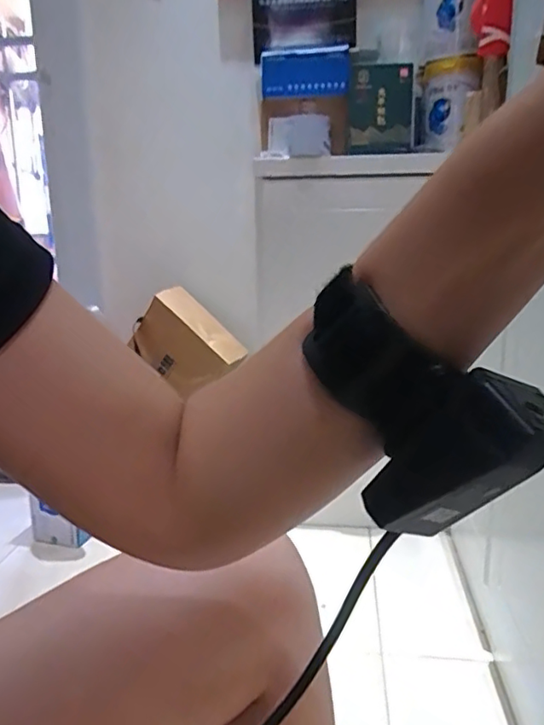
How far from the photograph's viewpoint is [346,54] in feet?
3.891

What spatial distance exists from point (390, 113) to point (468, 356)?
43.66 inches

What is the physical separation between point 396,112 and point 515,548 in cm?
86.1

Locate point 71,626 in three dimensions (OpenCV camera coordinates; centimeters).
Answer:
(-13.5, 17.7, 38.6)

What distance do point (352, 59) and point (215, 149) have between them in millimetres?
352

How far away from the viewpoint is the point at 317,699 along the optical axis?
0.441 m

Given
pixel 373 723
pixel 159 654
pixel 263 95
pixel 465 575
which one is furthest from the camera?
pixel 263 95

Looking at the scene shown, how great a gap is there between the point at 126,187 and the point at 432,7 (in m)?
0.809

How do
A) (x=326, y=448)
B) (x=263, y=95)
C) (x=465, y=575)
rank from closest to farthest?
(x=326, y=448) < (x=465, y=575) < (x=263, y=95)

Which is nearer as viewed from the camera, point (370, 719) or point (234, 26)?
point (370, 719)

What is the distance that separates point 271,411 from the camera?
0.768 ft

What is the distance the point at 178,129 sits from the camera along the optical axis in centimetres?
135.0

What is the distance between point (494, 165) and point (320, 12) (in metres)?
1.235

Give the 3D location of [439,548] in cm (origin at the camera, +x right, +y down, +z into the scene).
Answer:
(35.3, 39.3, 121.0)

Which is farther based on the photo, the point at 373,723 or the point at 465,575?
the point at 465,575

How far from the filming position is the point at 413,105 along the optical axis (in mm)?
1183

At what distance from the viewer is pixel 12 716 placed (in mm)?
357

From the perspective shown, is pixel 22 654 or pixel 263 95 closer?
pixel 22 654

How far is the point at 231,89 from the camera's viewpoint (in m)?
1.290

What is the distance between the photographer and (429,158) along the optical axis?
1.108 m

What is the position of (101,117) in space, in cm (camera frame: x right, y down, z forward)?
(-42.4, -60.8, 142.4)

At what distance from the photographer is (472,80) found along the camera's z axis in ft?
3.628

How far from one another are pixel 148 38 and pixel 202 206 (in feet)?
1.318
